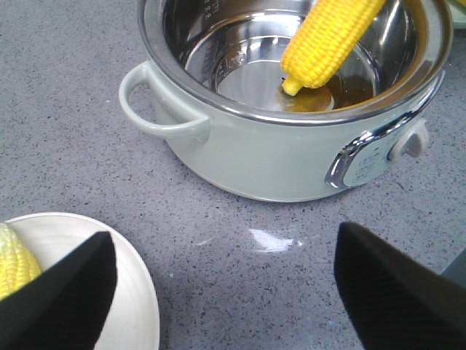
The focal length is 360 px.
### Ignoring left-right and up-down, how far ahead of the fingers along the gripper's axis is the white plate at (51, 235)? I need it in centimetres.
16.4 cm from the fingertips.

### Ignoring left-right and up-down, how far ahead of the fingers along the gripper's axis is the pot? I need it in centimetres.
13.0 cm from the fingertips.

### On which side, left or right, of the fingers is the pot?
The answer is right.

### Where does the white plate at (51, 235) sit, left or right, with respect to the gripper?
The answer is left.

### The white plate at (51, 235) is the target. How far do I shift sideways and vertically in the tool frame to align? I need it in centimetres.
It's 14.6 cm left and 10.1 cm down in the gripper's frame.

